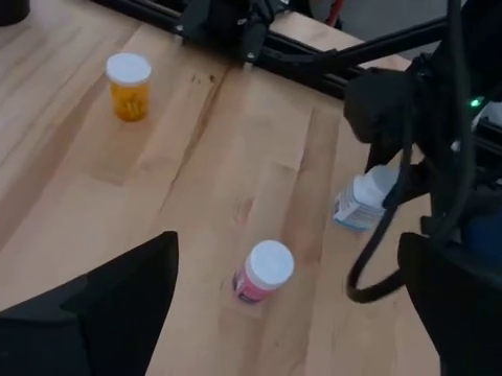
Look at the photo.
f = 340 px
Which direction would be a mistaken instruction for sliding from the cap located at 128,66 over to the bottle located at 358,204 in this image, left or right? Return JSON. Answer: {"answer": "left"}
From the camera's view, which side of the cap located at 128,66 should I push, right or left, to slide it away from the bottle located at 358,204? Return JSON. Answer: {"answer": "right"}
